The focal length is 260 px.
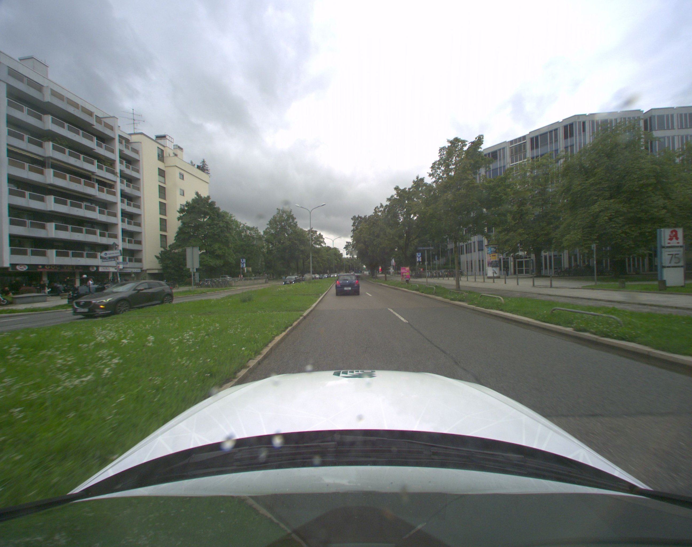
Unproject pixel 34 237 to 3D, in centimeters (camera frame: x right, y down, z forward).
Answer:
(-3295, -349, 2692)

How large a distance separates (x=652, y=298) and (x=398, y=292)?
12.3 metres

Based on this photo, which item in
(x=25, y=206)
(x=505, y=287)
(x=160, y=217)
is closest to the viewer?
(x=505, y=287)

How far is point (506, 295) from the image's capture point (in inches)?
515

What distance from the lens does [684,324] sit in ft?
17.9

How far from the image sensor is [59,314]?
1342 cm

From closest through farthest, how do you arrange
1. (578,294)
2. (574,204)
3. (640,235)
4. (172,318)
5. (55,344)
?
1. (55,344)
2. (172,318)
3. (578,294)
4. (640,235)
5. (574,204)

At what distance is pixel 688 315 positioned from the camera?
6714 mm

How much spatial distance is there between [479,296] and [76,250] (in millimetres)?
43537

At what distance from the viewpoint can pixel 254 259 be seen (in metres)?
64.5

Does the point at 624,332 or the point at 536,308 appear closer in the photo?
the point at 624,332

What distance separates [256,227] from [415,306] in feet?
190

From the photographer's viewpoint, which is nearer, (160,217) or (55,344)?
(55,344)

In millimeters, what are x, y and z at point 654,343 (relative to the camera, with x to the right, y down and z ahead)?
(5337, 1238, 4555)

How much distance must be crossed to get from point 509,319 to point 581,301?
4333 millimetres

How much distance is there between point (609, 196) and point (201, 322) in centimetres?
2793

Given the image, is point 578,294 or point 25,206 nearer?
point 578,294

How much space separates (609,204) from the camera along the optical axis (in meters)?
19.2

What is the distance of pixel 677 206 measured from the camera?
61.2 ft

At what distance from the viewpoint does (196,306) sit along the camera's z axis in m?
11.7

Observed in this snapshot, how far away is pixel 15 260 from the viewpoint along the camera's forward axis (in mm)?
24736

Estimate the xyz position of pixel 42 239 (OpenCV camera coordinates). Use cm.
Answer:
(-3333, -343, 2802)

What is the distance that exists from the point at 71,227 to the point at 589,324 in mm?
43802
